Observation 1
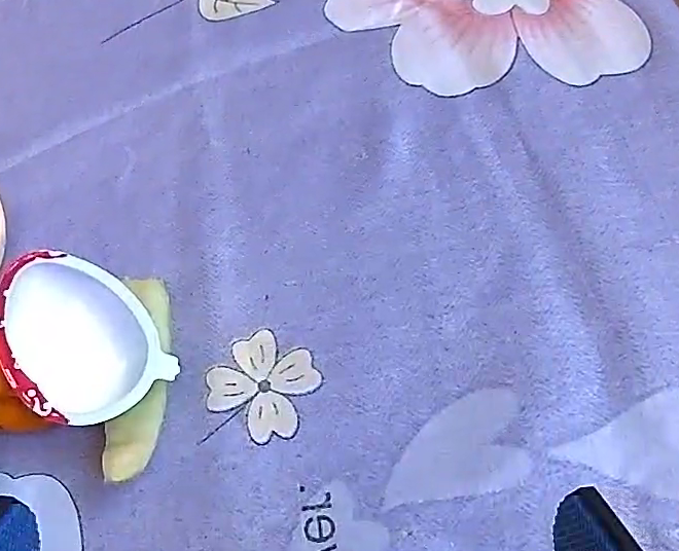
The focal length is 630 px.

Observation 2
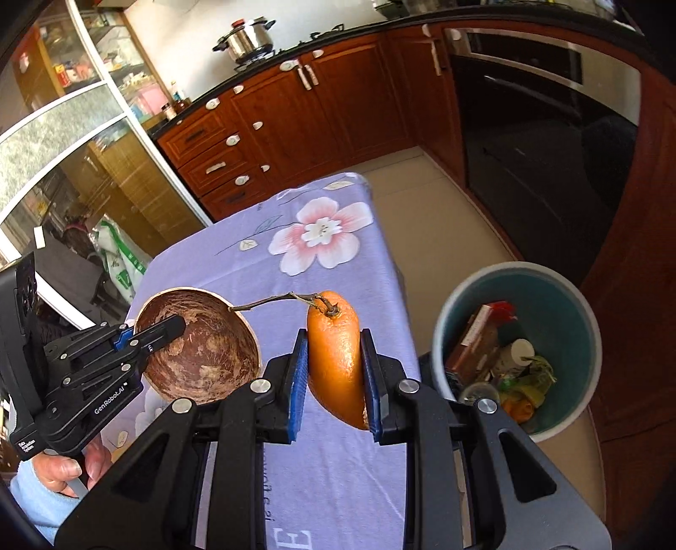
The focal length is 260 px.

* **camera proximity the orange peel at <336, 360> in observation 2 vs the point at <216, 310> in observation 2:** The orange peel at <336, 360> in observation 2
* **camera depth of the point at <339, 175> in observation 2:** 47.7 centimeters
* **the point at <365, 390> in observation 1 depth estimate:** 20.4 centimeters
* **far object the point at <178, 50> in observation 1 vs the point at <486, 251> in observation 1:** The point at <178, 50> in observation 1
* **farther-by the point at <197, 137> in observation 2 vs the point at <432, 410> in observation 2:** 97.9 centimeters
